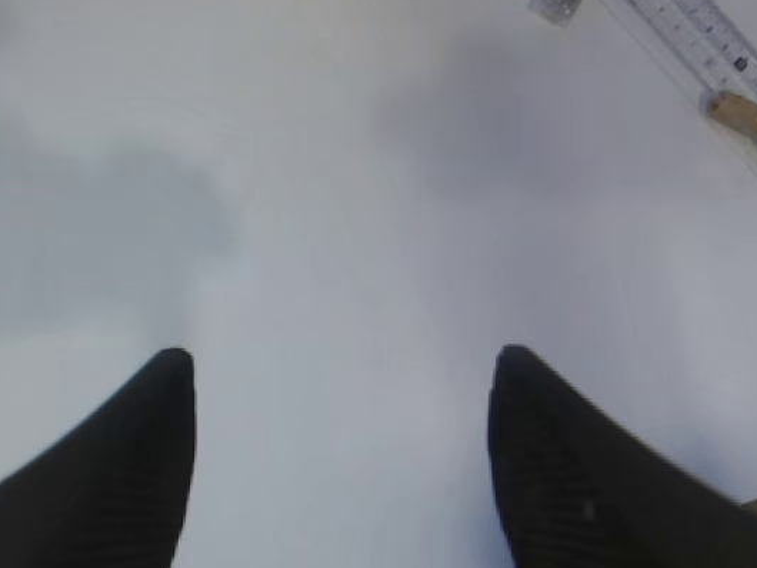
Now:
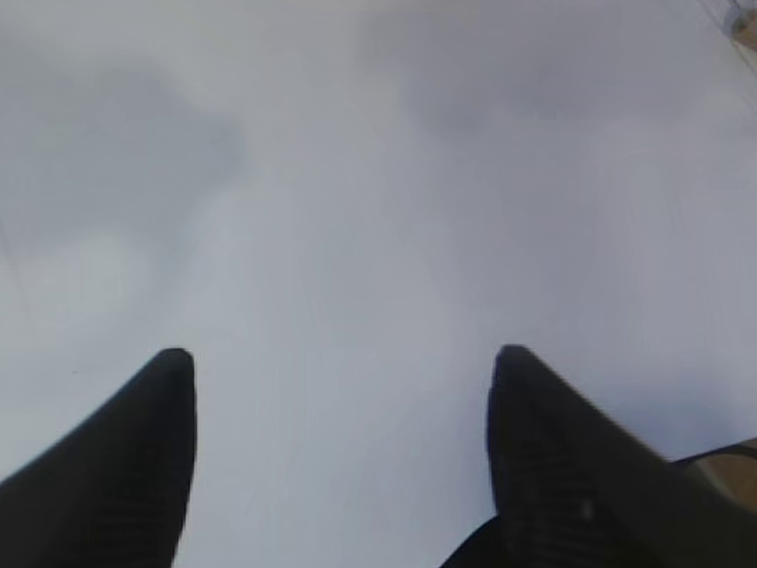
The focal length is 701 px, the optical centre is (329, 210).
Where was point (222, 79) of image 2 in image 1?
[248, 156]
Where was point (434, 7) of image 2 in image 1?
[436, 92]
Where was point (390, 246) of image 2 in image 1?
[402, 306]
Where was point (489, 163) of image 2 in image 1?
[491, 229]
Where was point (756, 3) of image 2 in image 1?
[725, 85]
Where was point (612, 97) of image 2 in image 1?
[600, 170]
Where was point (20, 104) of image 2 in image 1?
[70, 180]
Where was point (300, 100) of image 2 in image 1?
[318, 174]
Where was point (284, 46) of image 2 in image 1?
[303, 127]
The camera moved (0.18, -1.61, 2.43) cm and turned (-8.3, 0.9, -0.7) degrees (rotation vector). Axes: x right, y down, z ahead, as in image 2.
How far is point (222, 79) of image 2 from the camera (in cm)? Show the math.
In image 1: (248, 156)
Lens distortion: small
Without the rotation = (248, 156) rotated by (8.3, -0.9, 0.7) degrees = (236, 51)
Shift in y = 51 - 79 = -28 px
Pixels from centre = 51 - 210 = -159 px
Depth = (focal length × move down - pixels from centre × move ahead) / shift = (701 × (-1.61) - (-159) × 2.43) / (-28) = (-1128.61 - (-386.37)) / (-28) = -742.24 / (-28) = 26.5 cm
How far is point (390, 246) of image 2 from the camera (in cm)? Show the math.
In image 1: (402, 306)
Lens distortion: small
Without the rotation = (402, 306) rotated by (8.3, -0.9, 0.7) degrees = (390, 205)
Shift in y = 205 - 246 = -41 px
Pixels from centre = 205 - 210 = -5 px
Depth = (focal length × move down - pixels from centre × move ahead) / shift = (701 × (-1.61) - (-5) × 2.43) / (-41) = (-1128.61 - (-12.15)) / (-41) = -1116.46 / (-41) = 27.2 cm
